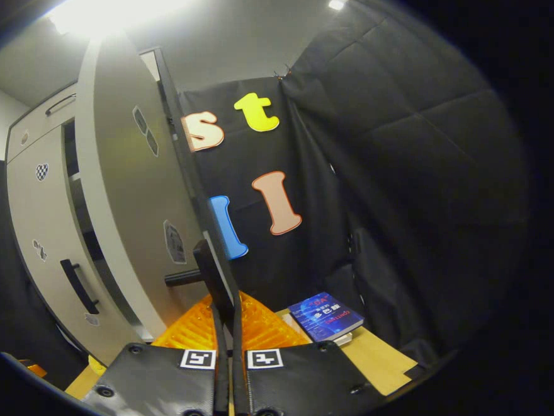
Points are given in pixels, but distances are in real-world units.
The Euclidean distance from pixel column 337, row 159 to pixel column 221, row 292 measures 90.0 centimetres.
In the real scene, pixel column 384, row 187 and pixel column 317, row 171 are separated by 38.1 centimetres, point to point.
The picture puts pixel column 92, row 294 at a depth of 24.2 centimetres.
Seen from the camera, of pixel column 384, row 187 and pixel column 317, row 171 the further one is pixel column 317, row 171.
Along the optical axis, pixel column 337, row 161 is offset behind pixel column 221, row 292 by 79.1 centimetres.
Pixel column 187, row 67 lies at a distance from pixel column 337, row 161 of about 102.6 centimetres.
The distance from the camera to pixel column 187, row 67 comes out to 82.1 centimetres.
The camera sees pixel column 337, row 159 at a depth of 89.0 centimetres.
